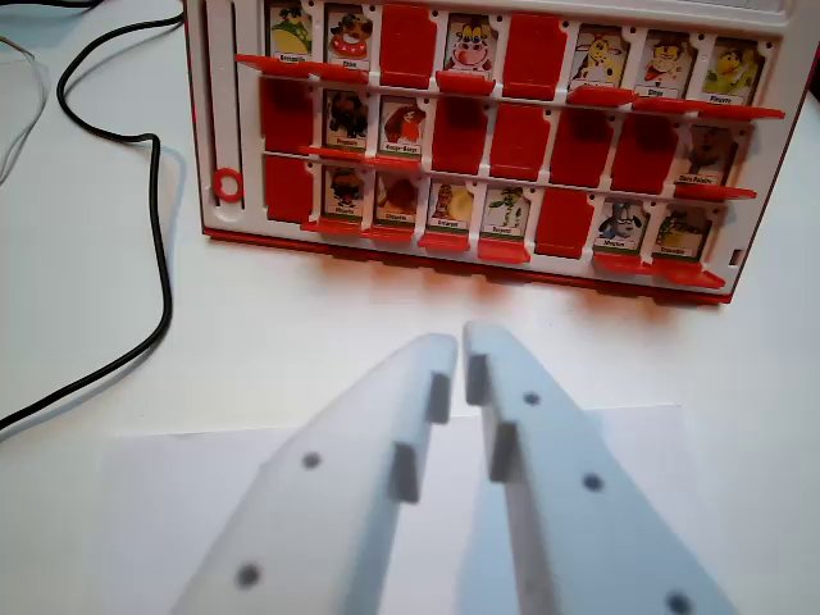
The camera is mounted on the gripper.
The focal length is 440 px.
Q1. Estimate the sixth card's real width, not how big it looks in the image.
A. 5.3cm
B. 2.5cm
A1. B

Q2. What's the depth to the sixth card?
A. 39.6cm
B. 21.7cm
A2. B

